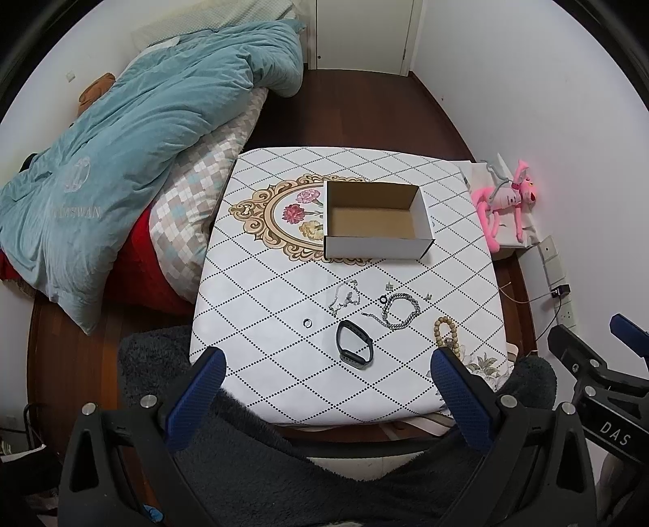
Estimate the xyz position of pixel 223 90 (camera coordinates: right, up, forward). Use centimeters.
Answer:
(-26.1, 47.0, 46.0)

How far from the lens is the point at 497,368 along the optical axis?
351 mm

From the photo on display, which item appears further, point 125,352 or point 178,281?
point 178,281

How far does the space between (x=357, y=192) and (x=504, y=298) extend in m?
0.850

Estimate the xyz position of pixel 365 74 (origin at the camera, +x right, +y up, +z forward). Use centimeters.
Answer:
(33.8, 177.5, 165.0)

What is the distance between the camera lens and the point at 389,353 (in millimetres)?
367

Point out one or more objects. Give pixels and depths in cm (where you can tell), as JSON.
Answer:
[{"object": "thick silver chain bracelet", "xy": [400, 309]}, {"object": "teal duvet", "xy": [122, 162]}, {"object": "empty white cardboard box", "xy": [378, 248], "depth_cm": 39.6}, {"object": "thin silver chain", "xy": [344, 295]}, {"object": "dark fuzzy garment", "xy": [283, 465]}, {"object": "white-clothed table", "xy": [264, 292], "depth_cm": 40.3}]

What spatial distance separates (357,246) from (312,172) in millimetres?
233

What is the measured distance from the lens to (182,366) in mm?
311

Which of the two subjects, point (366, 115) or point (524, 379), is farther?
point (366, 115)

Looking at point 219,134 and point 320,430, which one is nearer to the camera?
point 320,430

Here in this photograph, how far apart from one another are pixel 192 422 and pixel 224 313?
13.32 inches

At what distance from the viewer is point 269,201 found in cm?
47.9

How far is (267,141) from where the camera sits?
1193 millimetres

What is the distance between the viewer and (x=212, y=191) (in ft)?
1.616

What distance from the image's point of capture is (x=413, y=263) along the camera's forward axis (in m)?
0.430

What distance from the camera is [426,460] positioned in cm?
27.4

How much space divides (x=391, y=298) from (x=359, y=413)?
0.626ft
